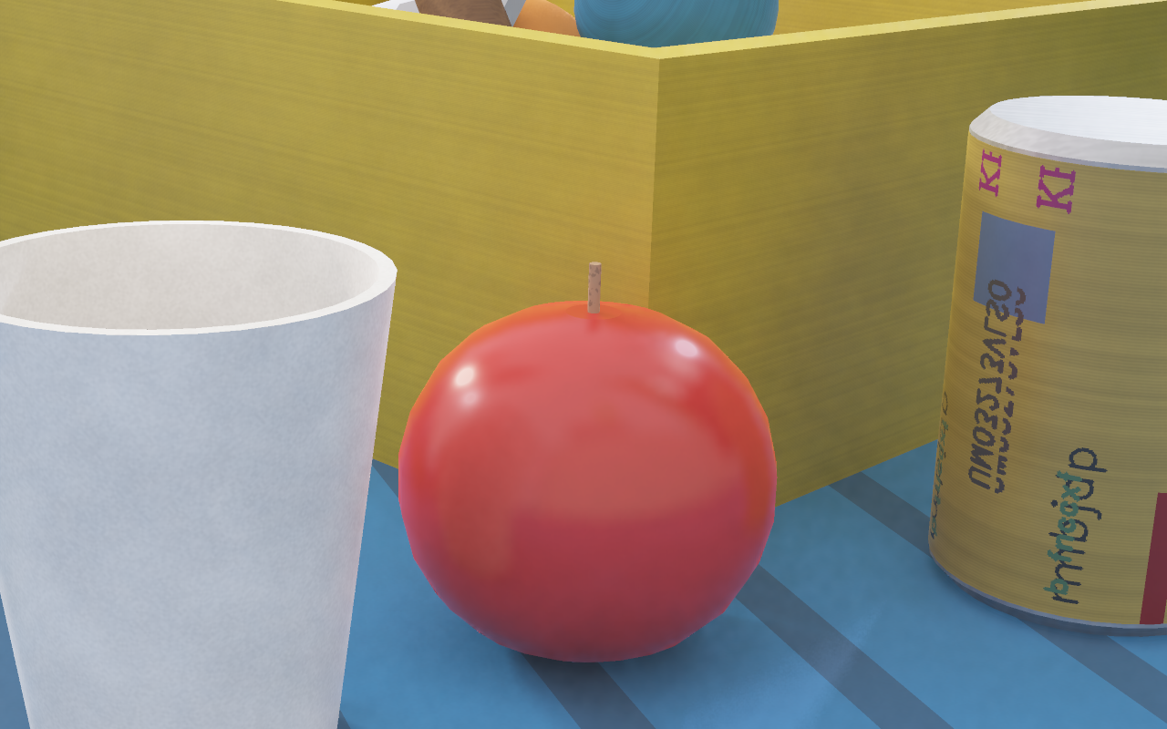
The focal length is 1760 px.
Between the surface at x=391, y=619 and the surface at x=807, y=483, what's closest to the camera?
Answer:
Going with the surface at x=391, y=619.
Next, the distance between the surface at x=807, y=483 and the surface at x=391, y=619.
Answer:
My estimate is 5.2 inches.
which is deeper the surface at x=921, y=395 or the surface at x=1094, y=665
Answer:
The surface at x=921, y=395, by depth.
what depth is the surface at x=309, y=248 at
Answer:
About 13.1 inches.
